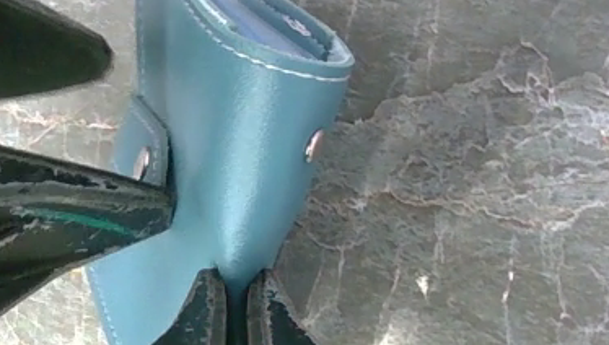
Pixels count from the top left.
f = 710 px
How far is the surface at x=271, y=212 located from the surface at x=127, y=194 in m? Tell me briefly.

I'd say 0.034 m.

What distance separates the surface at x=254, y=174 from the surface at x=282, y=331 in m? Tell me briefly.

Roughly 0.031 m in a straight line.

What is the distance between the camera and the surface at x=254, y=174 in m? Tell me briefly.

0.126 m, roughly.

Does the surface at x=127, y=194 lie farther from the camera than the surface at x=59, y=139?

no

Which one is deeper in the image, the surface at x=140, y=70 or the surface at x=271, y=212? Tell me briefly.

Probably the surface at x=140, y=70.

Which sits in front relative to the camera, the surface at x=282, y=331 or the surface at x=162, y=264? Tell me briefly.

the surface at x=282, y=331

